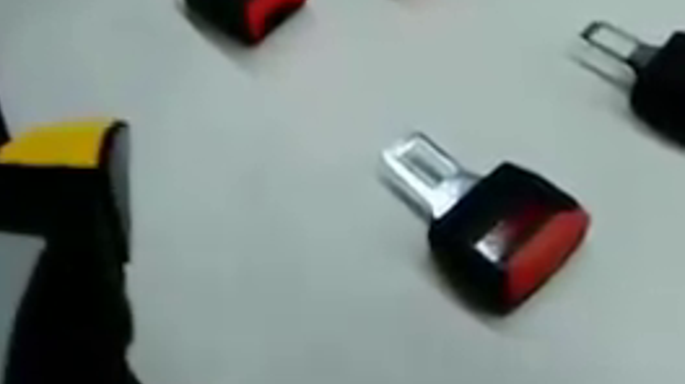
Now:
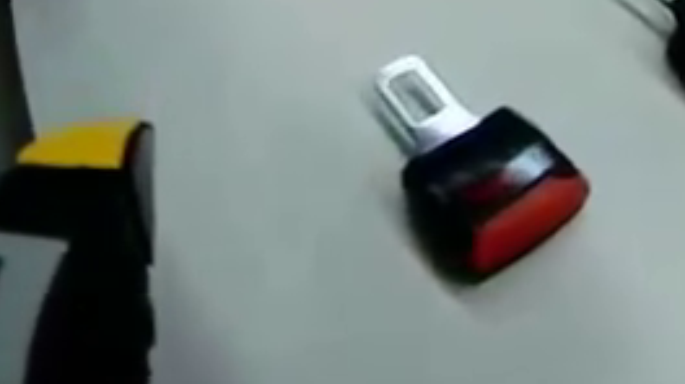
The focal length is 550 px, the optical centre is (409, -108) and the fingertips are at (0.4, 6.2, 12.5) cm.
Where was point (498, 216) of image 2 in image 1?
[520, 253]
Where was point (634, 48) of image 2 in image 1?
[600, 101]
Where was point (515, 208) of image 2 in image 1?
[533, 245]
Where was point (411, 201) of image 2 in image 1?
[437, 254]
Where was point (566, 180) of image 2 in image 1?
[573, 214]
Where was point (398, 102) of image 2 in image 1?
[409, 175]
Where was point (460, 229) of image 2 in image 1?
[489, 269]
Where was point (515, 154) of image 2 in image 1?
[525, 200]
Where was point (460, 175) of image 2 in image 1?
[480, 224]
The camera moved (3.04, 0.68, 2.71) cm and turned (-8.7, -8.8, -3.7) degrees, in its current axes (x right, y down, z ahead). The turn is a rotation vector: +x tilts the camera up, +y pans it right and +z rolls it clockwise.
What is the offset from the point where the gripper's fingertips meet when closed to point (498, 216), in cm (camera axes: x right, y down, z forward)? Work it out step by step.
Match in image 1: (520, 253)
Lens distortion: large, but it mostly cancels out here
With the camera's turn undone = (520, 253) rotated by (8.7, 8.8, 3.7) degrees = (578, 163)
Disparity in x = 578 - 498 = 80 px
Pixels from centre = 578 - 409 = 169 px
Depth = (focal length · move right - pixels from centre · move ahead) / disparity = (550 · 3.04 - 169 · 2.71) / 80 = (1672 - 457.99) / 80 = 1214.01 / 80 = 15.2 cm
Right of the camera ≈ 2.8 cm
Down from the camera ≈ 10.4 cm
Offset = (right, down, depth) - fingertips = (2.8, 10.4, 15.2) - (0.4, 6.2, 12.5) = (2.4, 4.2, 2.7) cm
Would closing now pinch that exact spot? no
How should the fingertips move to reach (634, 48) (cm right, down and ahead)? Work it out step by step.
Match in image 1: (600, 101)
Lens distortion: large, but it mostly cancels out here
With the camera's turn undone = (600, 101) rotated by (8.7, 8.8, 3.7) degrees = (677, 35)
Disparity in x = 677 - 634 = 43 px
Pixels from centre = 677 - 409 = 268 px
Depth = (focal length · move right - pixels from centre · move ahead) / disparity = (550 · 3.04 - 268 · 2.71) / 43 = (1672 - 726.28) / 43 = 945.72 / 43 = 22.0 cm
Right of the camera ≈ 9.9 cm
Down from the camera ≈ 6.8 cm
Offset = (right, down, depth) - fingertips = (9.9, 6.8, 22.0) - (0.4, 6.2, 12.5) = (9.5, 0.6, 9.5) cm
Would closing now pinch that exact spot? no
